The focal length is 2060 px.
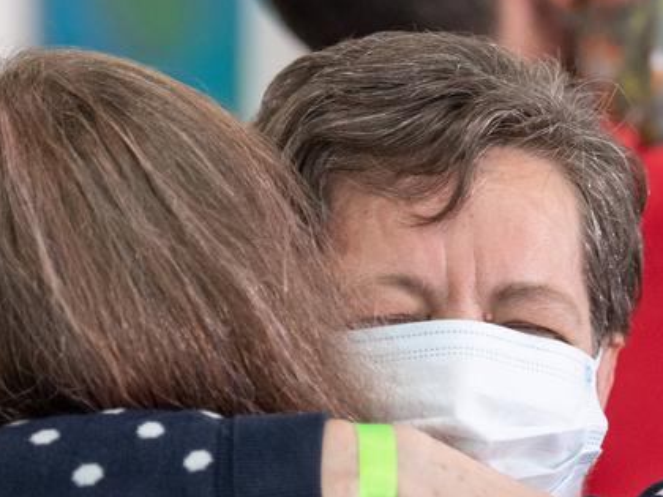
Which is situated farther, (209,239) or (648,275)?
(648,275)

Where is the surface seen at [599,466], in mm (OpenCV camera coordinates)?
(262, 214, 2006)

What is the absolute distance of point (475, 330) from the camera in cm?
151

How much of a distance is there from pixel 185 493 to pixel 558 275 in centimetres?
38

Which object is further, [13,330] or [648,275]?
[648,275]

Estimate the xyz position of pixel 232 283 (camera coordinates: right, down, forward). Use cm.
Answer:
(-7, 2, 141)

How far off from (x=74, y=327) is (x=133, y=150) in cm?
13

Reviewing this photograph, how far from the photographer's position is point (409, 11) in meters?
2.48

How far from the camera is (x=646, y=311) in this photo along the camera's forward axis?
2.10 m

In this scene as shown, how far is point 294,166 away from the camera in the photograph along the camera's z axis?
1.59 m

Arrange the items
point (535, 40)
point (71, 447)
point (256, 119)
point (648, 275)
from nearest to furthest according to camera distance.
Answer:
point (71, 447)
point (256, 119)
point (648, 275)
point (535, 40)

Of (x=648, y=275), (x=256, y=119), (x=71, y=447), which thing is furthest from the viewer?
(x=648, y=275)

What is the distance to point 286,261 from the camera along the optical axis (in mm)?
1440

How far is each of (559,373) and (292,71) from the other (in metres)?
0.34

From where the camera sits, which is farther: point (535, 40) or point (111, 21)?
point (111, 21)

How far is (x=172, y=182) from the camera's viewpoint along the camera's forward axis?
142 centimetres

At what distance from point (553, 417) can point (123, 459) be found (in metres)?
0.36

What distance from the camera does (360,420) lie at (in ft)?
4.87

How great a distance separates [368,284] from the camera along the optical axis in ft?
5.07

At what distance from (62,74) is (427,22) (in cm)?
105

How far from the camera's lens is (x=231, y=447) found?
1.33 meters

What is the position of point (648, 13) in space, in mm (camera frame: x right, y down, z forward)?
(380, -283, 2464)

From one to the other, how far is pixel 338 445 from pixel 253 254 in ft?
0.50
